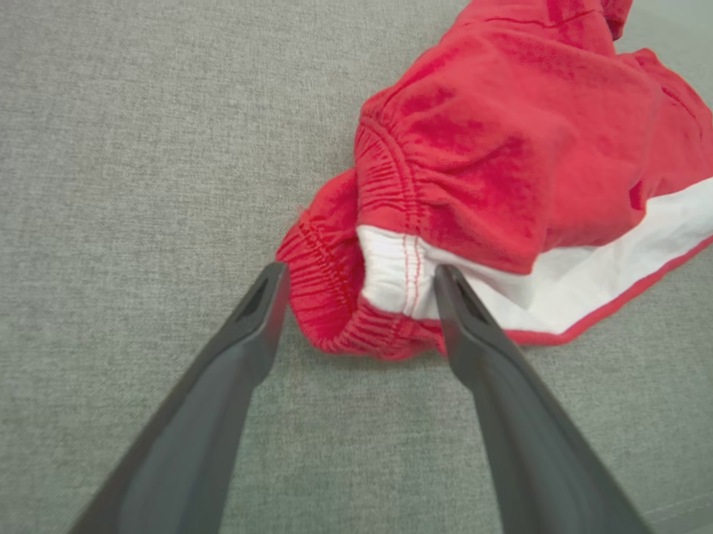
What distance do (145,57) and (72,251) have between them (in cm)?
9.6

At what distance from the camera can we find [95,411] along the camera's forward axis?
0.352ft

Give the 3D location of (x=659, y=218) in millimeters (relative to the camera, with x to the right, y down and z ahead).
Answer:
(148, -24, 173)

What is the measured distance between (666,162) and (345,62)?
190mm

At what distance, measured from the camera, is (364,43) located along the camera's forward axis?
0.193 m

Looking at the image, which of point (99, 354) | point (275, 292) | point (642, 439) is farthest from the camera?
point (642, 439)

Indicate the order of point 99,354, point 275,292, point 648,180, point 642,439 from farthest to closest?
point 648,180 → point 642,439 → point 99,354 → point 275,292

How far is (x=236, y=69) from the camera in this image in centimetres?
16.3

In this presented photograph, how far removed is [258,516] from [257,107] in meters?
0.156

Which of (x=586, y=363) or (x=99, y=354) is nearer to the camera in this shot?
(x=99, y=354)

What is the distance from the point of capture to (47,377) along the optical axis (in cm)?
10.6

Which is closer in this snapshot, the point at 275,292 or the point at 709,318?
the point at 275,292

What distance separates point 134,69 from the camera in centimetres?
14.9

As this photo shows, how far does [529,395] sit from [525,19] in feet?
0.616

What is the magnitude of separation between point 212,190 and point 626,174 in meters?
0.161

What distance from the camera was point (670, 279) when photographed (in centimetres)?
18.3

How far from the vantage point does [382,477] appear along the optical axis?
12.4 centimetres

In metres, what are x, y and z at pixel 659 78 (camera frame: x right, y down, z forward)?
(0.213, -0.132, 0.242)

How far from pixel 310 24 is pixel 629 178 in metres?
0.171

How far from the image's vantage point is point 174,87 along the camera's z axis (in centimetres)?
15.0

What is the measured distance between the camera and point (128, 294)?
0.389 ft

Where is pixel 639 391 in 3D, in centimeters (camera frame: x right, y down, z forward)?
(12.5, 5.5, 15.8)
